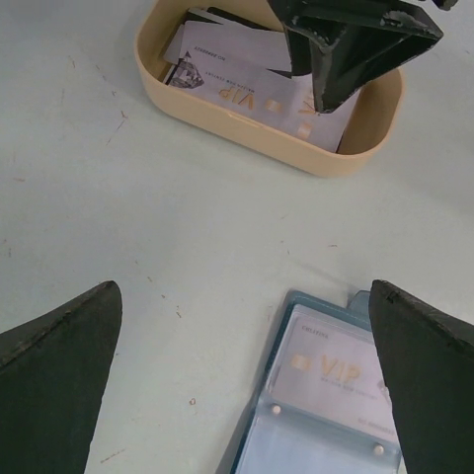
[request] Should the end effector go left or right so it's aligned with the beige tray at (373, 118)?
[reply] right
[request] Relative to the gripper, how far over to the left or right is the white credit card at (326, 382), in inches? No need to be exact.
[reply] 2 inches right
[request] How far in front of the end effector tip, along its axis, is the beige tray, in inches? No need to be exact.
[reply] about 7 inches
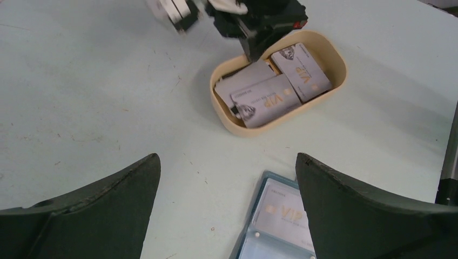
[request] Should the end effector go left or right so it's aligned with the white credit card at (280, 219)?
[reply] right
[request] Relative to the gripper, how far over to the left or right is the smooth beige oval tray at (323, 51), in inches? No need to be exact.
[reply] 5 inches right
[request] How far in front of the end effector tip, along its axis, is the smooth beige oval tray, in inches? No need to be exact.
[reply] about 9 inches
